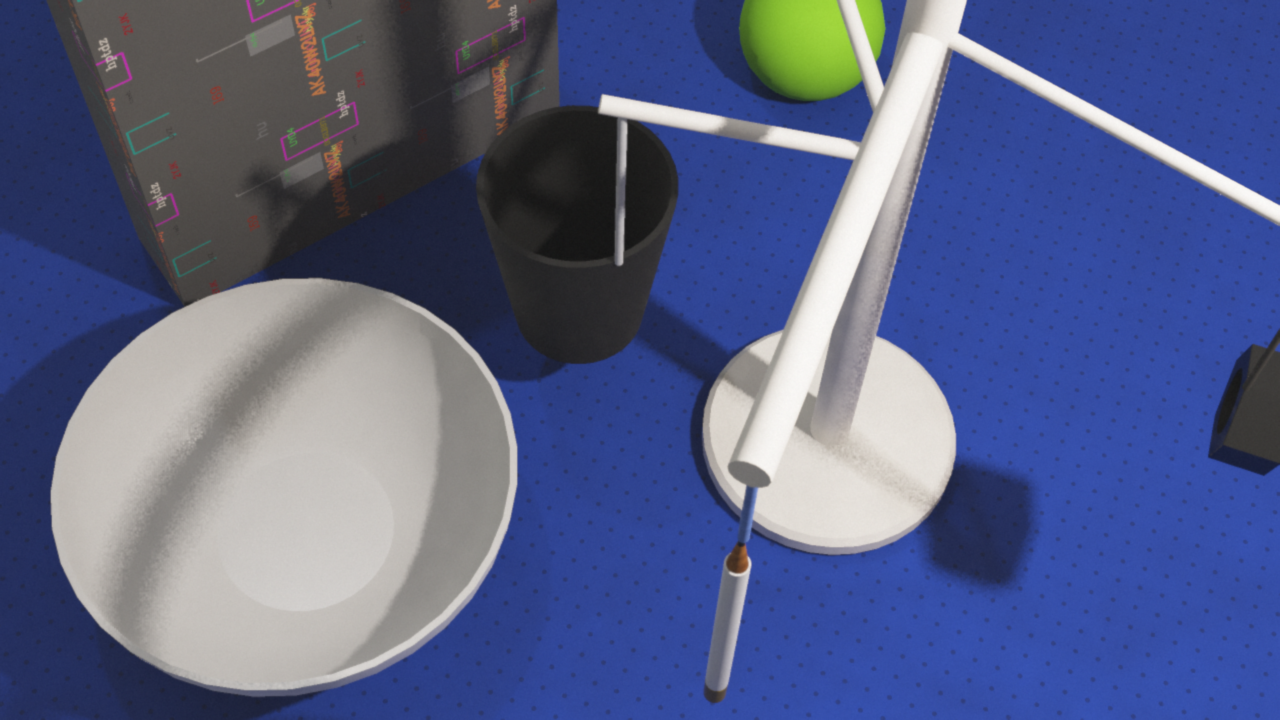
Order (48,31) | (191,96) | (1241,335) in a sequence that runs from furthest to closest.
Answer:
(48,31), (1241,335), (191,96)

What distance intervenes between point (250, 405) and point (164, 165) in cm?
12.0

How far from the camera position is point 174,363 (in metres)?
0.784

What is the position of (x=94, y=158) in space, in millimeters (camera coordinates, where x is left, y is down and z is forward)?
(284, -105, 894)

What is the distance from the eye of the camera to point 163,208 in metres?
0.780

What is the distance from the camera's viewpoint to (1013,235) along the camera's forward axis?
884 mm

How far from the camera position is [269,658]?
74.0 centimetres

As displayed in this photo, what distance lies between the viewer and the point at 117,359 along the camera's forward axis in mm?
759

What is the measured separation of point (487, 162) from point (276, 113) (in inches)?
4.70

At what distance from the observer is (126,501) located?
2.515 ft

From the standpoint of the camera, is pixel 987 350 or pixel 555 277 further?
pixel 987 350

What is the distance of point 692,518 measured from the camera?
796mm

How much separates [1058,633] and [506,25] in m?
0.385

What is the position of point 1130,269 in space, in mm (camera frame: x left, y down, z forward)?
(-250, -46, 875)

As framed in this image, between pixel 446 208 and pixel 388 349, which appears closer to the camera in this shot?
pixel 388 349

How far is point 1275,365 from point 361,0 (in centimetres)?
41.2

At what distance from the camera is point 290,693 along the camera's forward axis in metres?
0.691

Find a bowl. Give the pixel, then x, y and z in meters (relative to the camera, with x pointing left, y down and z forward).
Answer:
(285,486), at (0.164, 0.058, 0.794)
